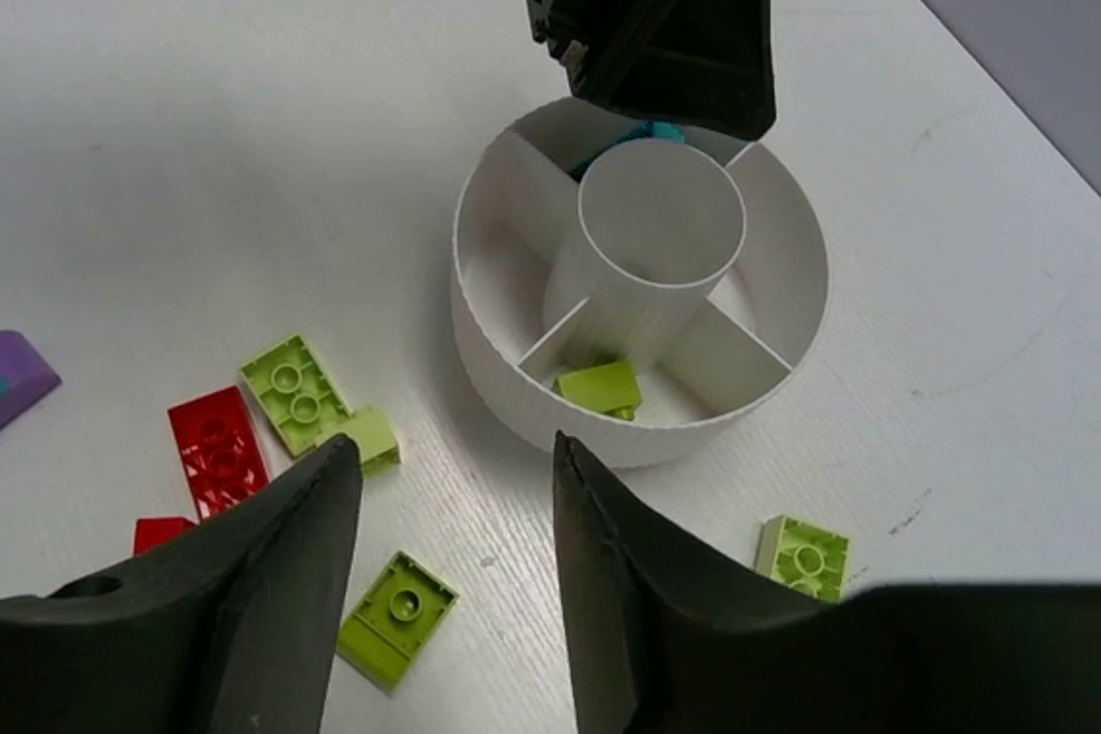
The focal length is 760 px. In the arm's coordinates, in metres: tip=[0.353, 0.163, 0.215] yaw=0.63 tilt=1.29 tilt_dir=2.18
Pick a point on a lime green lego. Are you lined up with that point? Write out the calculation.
Lime green lego: pixel (385, 633)
Spot straight below the gripper: (434, 576)
Gap right in the image ~ -0.019 m
Gap up in the image ~ -0.022 m
Image right, in the arm's axes = (cos(yaw), sin(yaw)) = (cos(0.63), sin(0.63)) = (0.808, 0.589)
Image up, in the arm's axes = (-sin(yaw), cos(yaw)) = (-0.589, 0.808)
Move = gap right * image right + gap up * image up = -0.019 * (0.808, 0.589) + (-0.022) * (-0.589, 0.808) = (-0.002, -0.029) m
New position = tip + move = (0.353, 0.163) + (-0.002, -0.029) = (0.351, 0.134) m
Length of the move = sqrt((-0.002)**2 + (-0.029)**2) = 0.029 m
Lined up (within 0.02 m)? 0.029 >= 0.02, so no
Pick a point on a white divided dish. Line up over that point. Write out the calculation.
White divided dish: pixel (681, 262)
Spot straight below the gripper: (434, 576)
Gap right in the image ~ 0.100 m
Gap up in the image ~ 0.125 m
Image right, in the arm's axes = (cos(yaw), sin(yaw)) = (cos(0.63), sin(0.63)) = (0.808, 0.589)
Image up, in the arm's axes = (-sin(yaw), cos(yaw)) = (-0.589, 0.808)
Move = gap right * image right + gap up * image up = 0.100 * (0.808, 0.589) + 0.125 * (-0.589, 0.808) = (0.007, 0.160) m
New position = tip + move = (0.353, 0.163) + (0.007, 0.160) = (0.360, 0.323) m
Length of the move = sqrt(0.007**2 + 0.160**2) = 0.160 m
Lined up already (within 0.02 m)? 0.160 >= 0.02, so no
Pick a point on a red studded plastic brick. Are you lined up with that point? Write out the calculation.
Red studded plastic brick: pixel (223, 464)
Spot straight below the gripper: (434, 576)
Gap right in the image ~ -0.092 m
Gap up in the image ~ 0.046 m
Image right, in the arm's axes = (cos(yaw), sin(yaw)) = (cos(0.63), sin(0.63)) = (0.808, 0.589)
Image up, in the arm's axes = (-sin(yaw), cos(yaw)) = (-0.589, 0.808)
Move = gap right * image right + gap up * image up = -0.092 * (0.808, 0.589) + 0.046 * (-0.589, 0.808) = (-0.101, -0.017) m
New position = tip + move = (0.353, 0.163) + (-0.101, -0.017) = (0.252, 0.146) m
Length of the move = sqrt((-0.101)**2 + (-0.017)**2) = 0.102 m
Lined up (within 0.02 m)? 0.102 >= 0.02, so no
